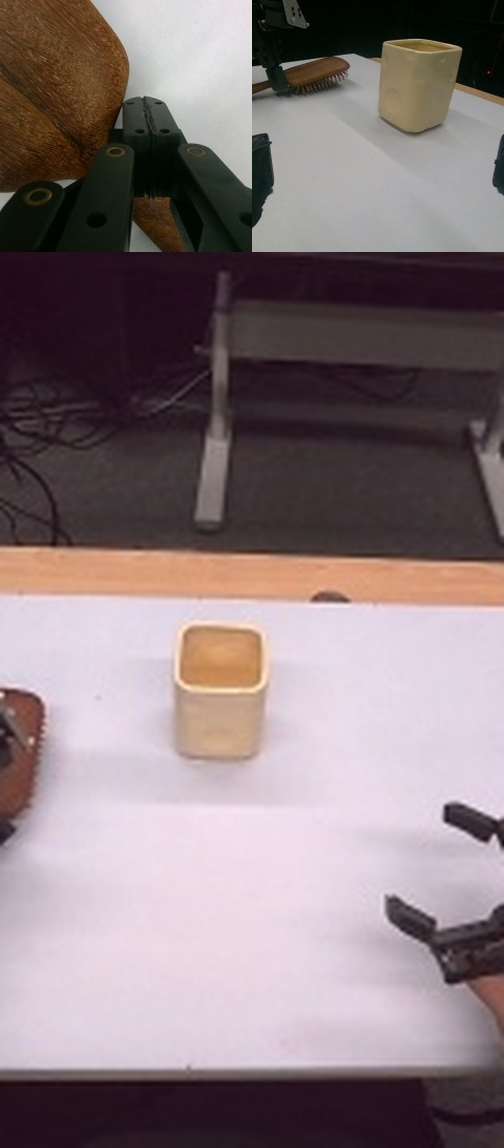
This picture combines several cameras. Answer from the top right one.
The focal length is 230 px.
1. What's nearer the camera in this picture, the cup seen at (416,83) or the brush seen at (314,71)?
The cup
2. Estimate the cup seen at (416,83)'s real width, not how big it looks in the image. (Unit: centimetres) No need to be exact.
About 10 centimetres
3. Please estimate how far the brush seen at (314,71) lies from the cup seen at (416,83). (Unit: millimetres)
About 221 millimetres
